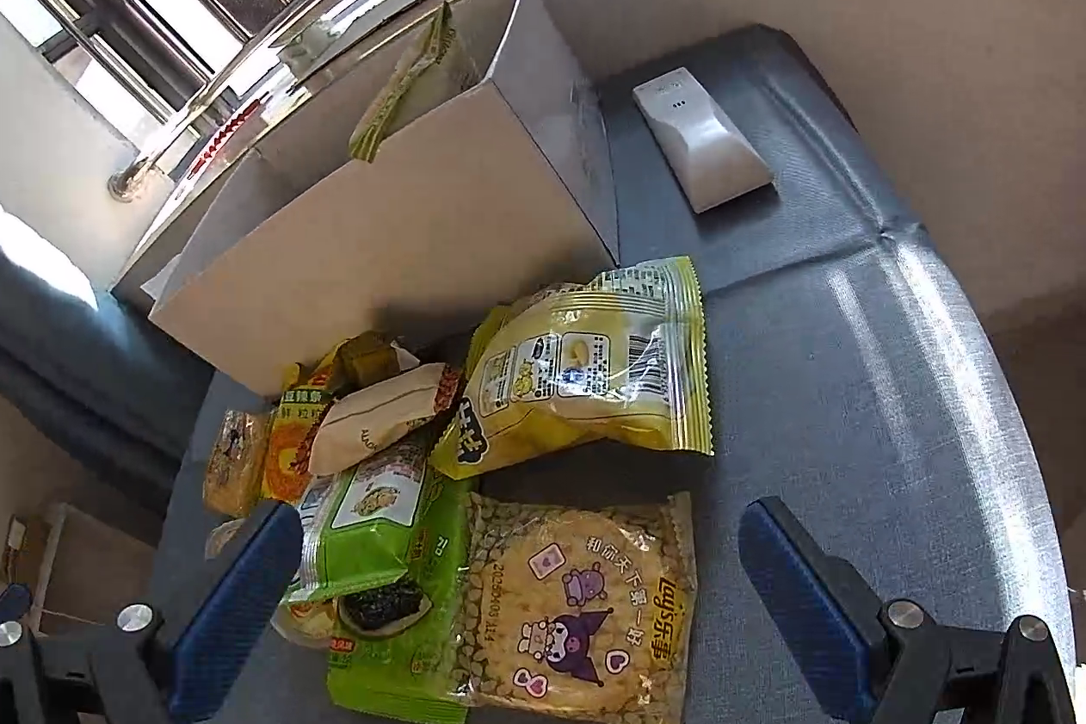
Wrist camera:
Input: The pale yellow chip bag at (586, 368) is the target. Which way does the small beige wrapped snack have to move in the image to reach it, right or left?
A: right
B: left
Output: A
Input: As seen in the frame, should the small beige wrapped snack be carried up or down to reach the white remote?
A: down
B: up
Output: B
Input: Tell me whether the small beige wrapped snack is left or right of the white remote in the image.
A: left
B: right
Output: A
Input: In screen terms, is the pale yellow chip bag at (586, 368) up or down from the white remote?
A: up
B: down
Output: B
